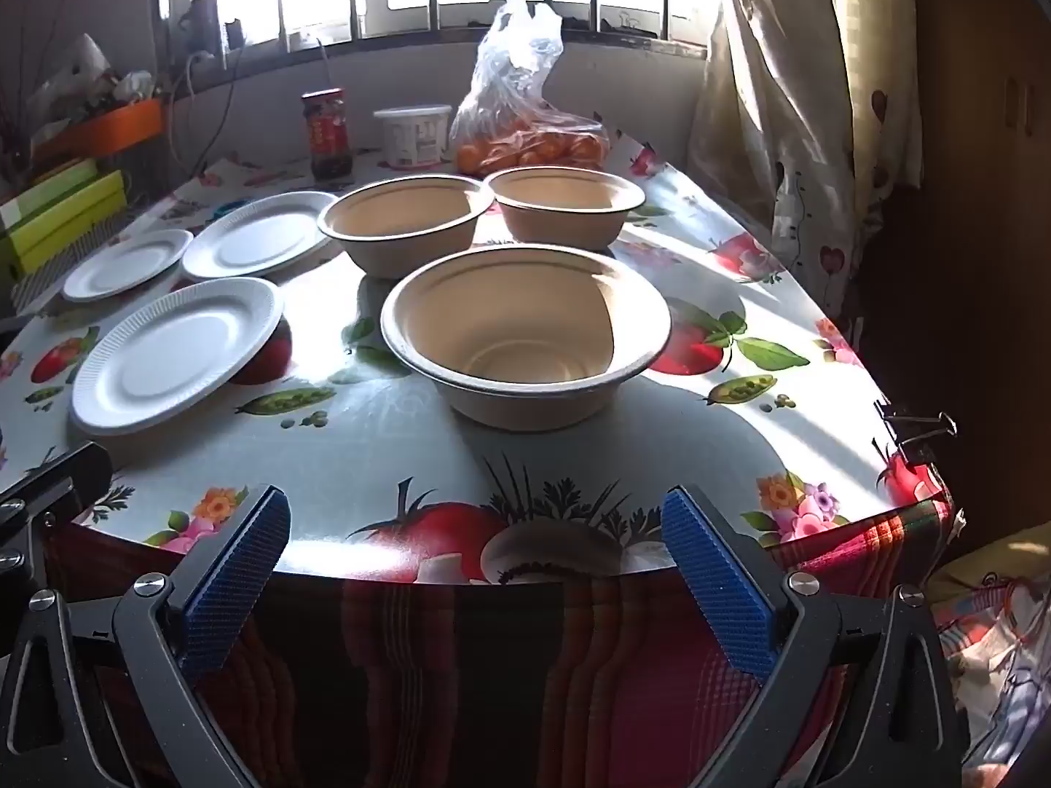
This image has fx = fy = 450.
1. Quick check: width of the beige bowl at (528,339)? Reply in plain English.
Probably around 117 millimeters.
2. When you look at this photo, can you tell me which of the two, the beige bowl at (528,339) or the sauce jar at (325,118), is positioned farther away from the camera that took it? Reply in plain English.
The sauce jar, by depth.
